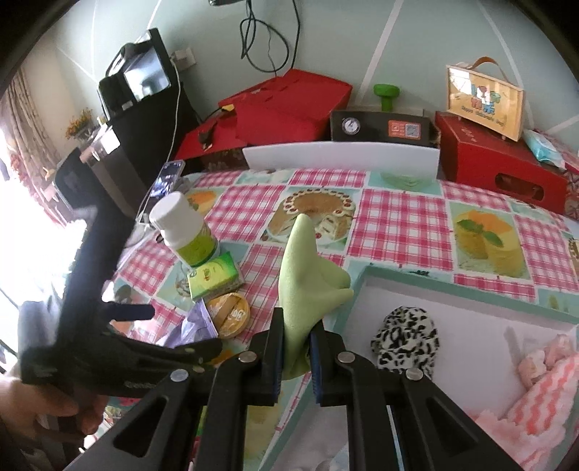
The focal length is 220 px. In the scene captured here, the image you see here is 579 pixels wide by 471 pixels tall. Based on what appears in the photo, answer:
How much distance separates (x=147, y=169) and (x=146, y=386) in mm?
705

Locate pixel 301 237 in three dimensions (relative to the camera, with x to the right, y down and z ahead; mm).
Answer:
(4, -9, 116)

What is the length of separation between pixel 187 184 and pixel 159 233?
160 millimetres

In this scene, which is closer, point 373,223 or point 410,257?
point 410,257

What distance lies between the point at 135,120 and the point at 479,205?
0.869 metres

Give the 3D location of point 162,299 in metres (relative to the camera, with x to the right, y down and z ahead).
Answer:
(-0.183, 0.061, 0.268)

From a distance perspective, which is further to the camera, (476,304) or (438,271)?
(438,271)

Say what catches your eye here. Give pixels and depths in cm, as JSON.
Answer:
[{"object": "tray", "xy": [470, 290], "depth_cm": 14.6}, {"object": "green cloth", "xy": [304, 275], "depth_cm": 11.1}]

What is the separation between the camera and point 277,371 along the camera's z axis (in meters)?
0.074

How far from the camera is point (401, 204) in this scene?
266mm

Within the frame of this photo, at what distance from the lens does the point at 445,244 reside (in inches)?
8.36

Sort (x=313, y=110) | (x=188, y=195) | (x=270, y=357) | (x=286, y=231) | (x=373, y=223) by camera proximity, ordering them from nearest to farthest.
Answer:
(x=270, y=357) → (x=373, y=223) → (x=286, y=231) → (x=313, y=110) → (x=188, y=195)

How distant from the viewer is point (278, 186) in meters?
0.356

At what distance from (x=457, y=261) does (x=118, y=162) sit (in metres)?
1.097

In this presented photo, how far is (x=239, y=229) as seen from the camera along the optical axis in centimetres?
31.8

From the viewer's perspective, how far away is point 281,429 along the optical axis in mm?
142

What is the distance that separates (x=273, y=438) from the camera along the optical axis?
137 mm

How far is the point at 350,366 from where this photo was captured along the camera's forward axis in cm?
7.2
